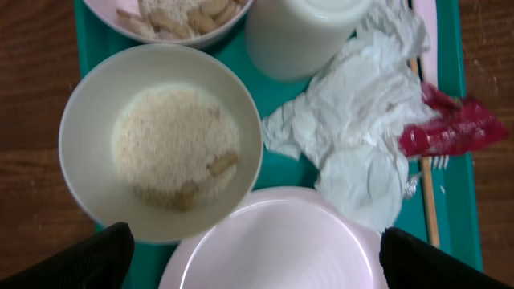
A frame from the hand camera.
Is the white napkin seen at (340, 124) out of reach for the gripper fingertips if they can only go 6.1cm in a straight line?
(A) Yes (B) No
-> A
The teal plastic serving tray seen at (284, 172) stays put; if you carried the bowl seen at (150, 65) there, would you move it right or left across the image?
(A) left (B) right
-> B
Quick one: in the image, is the bowl seen at (150, 65) down or up from the white napkin seen at (340, 124)?
(A) up (B) down
-> A
Say the robot moves its gripper 20cm forward in the direction it's pointing. Would the fingertips end up past where they'd be level with the teal plastic serving tray seen at (284, 172)?
(A) No (B) Yes
-> B
Along the gripper's pointing axis, does a displacement of 4cm bring the fingertips beyond the plane level with the bowl seen at (150, 65)?
(A) Yes (B) No
-> B
